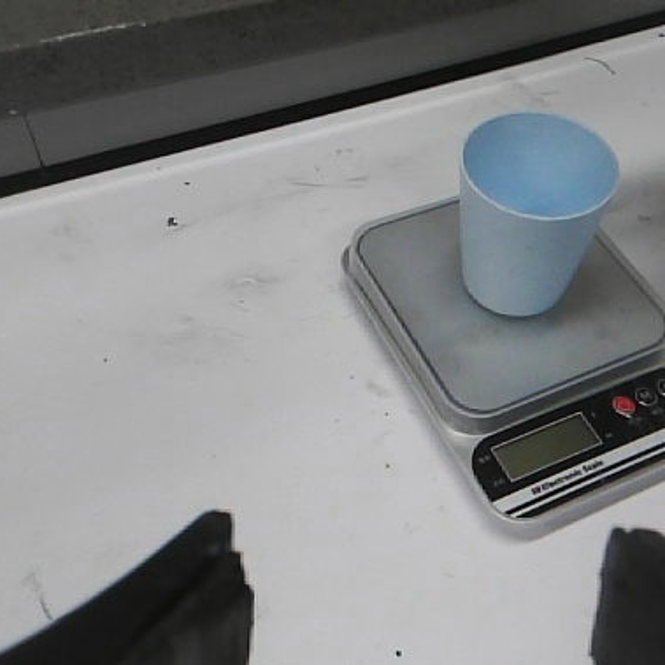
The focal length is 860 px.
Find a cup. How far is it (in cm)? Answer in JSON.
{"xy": [539, 174], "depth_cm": 44.3}
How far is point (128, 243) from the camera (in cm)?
51.7
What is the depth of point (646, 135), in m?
0.622
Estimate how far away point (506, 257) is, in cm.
41.4
